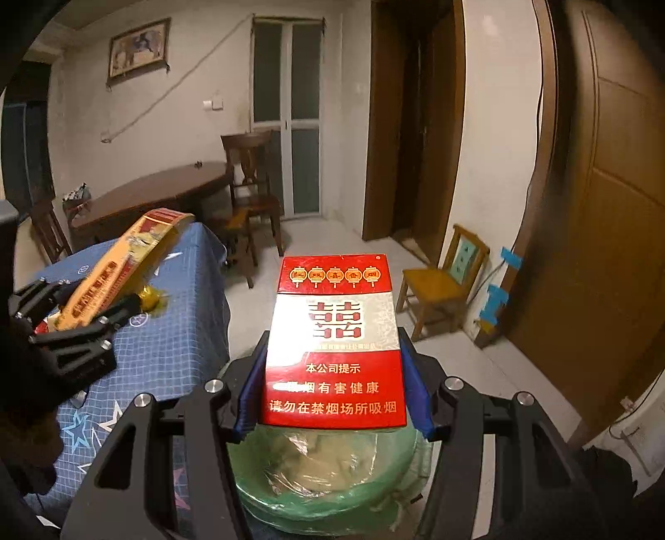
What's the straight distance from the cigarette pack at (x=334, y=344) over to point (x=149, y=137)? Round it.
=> around 2.3m
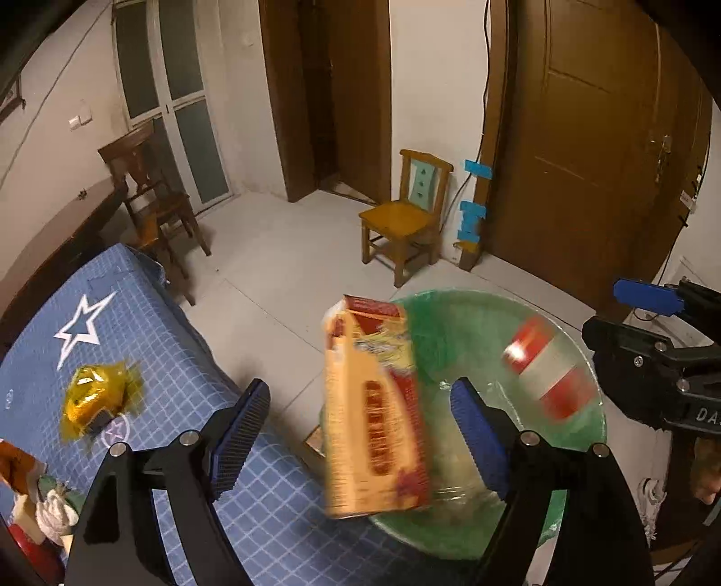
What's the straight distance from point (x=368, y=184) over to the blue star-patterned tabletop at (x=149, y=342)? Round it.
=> around 1.7m
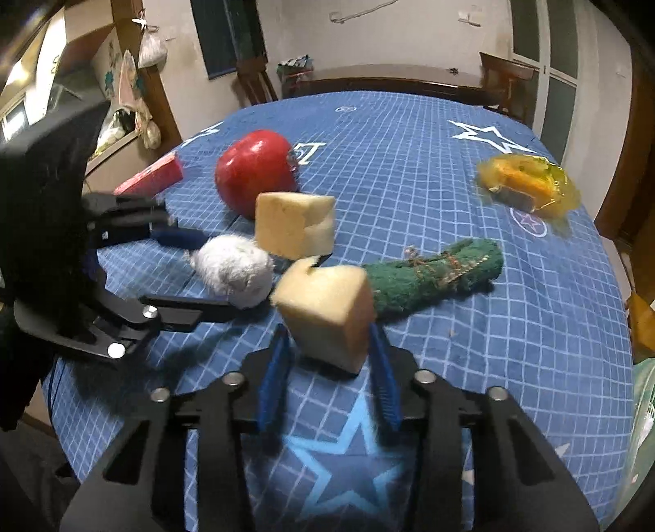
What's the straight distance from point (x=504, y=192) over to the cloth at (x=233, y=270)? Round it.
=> around 0.2m
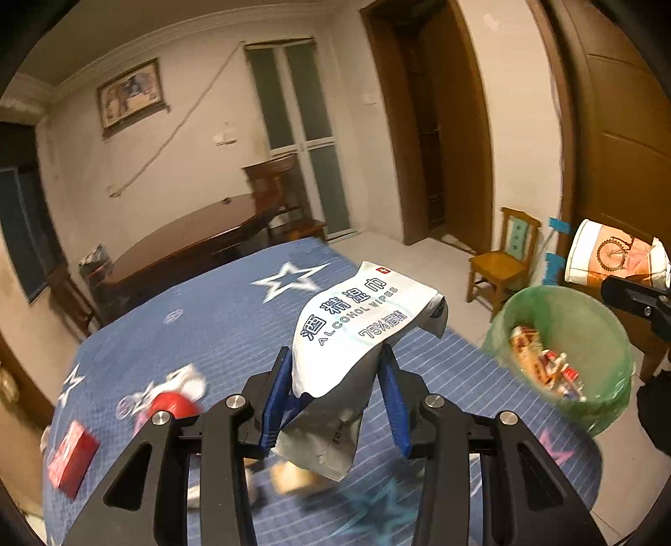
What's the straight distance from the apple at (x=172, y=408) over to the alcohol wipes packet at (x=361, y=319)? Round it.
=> around 0.2m
